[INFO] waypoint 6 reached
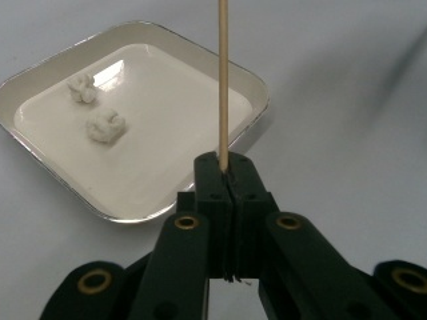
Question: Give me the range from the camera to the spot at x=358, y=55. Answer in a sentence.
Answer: The camera's distance to the spot at x=358, y=55 comes out to 28.6 centimetres.

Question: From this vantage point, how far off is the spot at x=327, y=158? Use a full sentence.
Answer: The distance between the lens and the spot at x=327, y=158 is 20.5 centimetres.

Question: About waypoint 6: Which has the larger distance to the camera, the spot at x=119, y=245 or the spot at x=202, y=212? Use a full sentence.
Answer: Of the spot at x=119, y=245 and the spot at x=202, y=212, the camera is farther from the spot at x=119, y=245.

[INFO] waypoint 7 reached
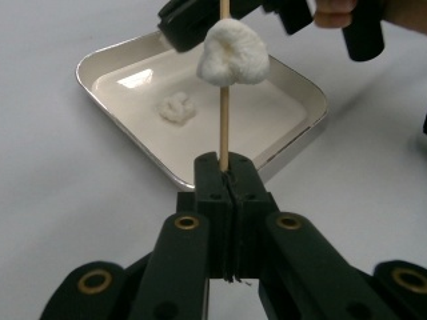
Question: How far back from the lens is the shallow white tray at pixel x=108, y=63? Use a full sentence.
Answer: The distance between the lens and the shallow white tray at pixel x=108, y=63 is 22.1 centimetres.

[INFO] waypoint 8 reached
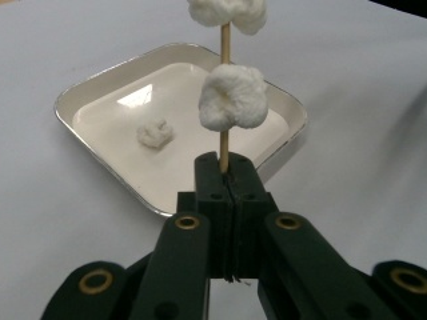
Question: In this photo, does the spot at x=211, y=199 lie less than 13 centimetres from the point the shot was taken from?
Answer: Yes.

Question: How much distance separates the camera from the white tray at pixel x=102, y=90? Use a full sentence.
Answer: Seen from the camera, the white tray at pixel x=102, y=90 lies at a depth of 23.4 centimetres.

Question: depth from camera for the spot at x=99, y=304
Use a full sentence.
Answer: The range from the camera to the spot at x=99, y=304 is 5.0 centimetres.

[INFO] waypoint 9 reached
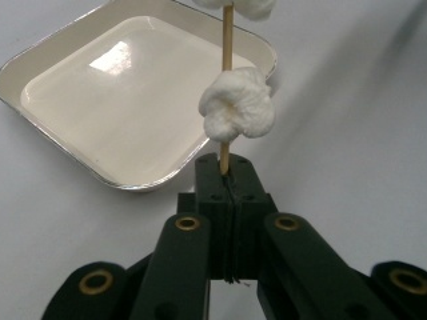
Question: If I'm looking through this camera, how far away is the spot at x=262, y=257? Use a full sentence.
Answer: Along the camera's viewing axis, the spot at x=262, y=257 is 7.5 centimetres out.

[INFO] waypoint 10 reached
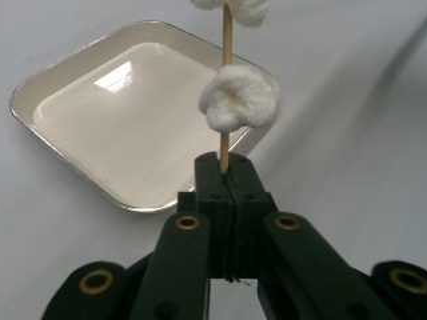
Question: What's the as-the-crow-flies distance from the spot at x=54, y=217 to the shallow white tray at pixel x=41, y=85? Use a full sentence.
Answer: Measured in 3D, the distance from the spot at x=54, y=217 to the shallow white tray at pixel x=41, y=85 is 10.6 centimetres.

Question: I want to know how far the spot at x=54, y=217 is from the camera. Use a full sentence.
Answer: The spot at x=54, y=217 has a depth from the camera of 15.9 centimetres.

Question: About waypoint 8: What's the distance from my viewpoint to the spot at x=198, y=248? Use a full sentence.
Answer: Seen from the camera, the spot at x=198, y=248 lies at a depth of 6.2 centimetres.

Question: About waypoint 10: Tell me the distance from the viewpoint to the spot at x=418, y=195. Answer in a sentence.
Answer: The camera's distance to the spot at x=418, y=195 comes out to 19.2 centimetres.

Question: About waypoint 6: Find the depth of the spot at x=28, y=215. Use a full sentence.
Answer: Relative to the camera, the spot at x=28, y=215 sits at a depth of 15.4 centimetres.

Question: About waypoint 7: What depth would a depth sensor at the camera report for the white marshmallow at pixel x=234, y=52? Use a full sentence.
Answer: From where the picture was taken, the white marshmallow at pixel x=234, y=52 is about 8.9 centimetres away.

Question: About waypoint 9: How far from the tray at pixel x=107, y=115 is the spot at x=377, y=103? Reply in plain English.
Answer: Straight-line distance, the spot at x=377, y=103 to the tray at pixel x=107, y=115: 18.3 centimetres.

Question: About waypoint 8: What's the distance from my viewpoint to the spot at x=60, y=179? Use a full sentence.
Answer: The range from the camera to the spot at x=60, y=179 is 18.3 centimetres.

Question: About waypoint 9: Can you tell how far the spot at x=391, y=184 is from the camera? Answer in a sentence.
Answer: The camera's distance to the spot at x=391, y=184 comes out to 17.1 centimetres.

